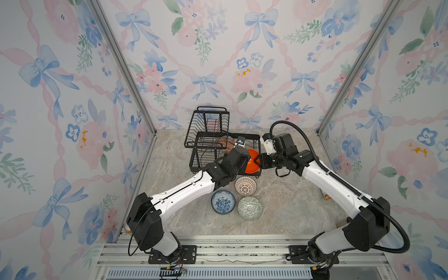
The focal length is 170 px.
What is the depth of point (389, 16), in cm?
72.0
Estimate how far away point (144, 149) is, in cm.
116.7
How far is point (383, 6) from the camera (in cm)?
73.1
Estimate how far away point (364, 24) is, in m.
0.780
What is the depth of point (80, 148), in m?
0.630
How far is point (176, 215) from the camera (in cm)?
86.0
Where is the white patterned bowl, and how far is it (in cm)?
(244, 186), 94.8 cm
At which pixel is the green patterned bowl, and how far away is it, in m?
(250, 208), 0.873 m
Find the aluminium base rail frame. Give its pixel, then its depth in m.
(218, 258), 0.748 m
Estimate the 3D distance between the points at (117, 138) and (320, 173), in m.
0.894
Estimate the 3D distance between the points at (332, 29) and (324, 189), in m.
0.747
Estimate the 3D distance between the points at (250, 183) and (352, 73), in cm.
79.5
